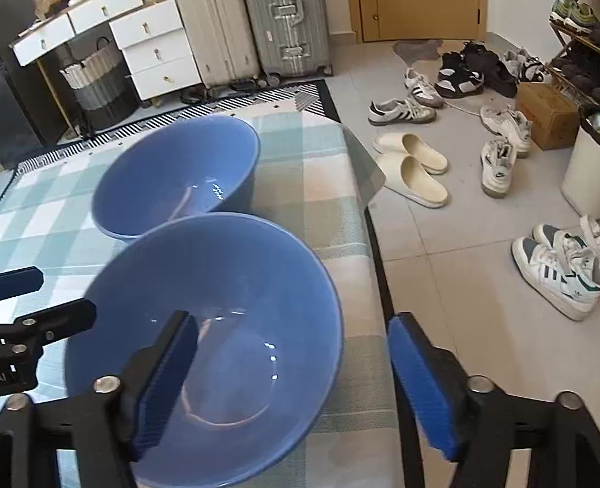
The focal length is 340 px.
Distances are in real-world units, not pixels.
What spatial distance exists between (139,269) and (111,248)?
0.600 ft

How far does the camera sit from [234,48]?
61.61 inches

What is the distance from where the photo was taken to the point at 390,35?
2.154m

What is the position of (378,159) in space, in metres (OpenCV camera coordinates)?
(0.275, -0.293, 1.128)

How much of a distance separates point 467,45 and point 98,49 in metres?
2.297

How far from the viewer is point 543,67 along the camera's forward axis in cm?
129.2

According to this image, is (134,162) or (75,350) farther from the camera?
(134,162)

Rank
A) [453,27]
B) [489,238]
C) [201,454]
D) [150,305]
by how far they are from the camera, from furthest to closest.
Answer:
[453,27] → [489,238] → [150,305] → [201,454]

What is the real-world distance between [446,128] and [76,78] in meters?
2.036

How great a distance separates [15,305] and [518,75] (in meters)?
2.151

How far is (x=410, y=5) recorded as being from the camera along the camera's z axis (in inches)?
77.00

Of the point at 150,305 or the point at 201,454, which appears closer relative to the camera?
the point at 201,454

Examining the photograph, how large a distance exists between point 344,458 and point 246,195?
0.234m

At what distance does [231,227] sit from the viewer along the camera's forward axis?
0.783 feet

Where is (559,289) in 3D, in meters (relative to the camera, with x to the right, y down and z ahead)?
(0.678, 0.127, 0.689)

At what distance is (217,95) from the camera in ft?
5.675

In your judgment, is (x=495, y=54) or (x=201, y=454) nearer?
(x=201, y=454)

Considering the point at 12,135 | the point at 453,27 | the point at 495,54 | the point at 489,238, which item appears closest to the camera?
the point at 489,238

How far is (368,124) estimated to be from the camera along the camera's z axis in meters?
1.338

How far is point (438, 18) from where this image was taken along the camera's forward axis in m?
2.033

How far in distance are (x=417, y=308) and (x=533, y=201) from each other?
23.78 inches

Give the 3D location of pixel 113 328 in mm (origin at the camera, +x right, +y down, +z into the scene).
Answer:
(-137, 63, 217)

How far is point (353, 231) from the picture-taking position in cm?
34.9
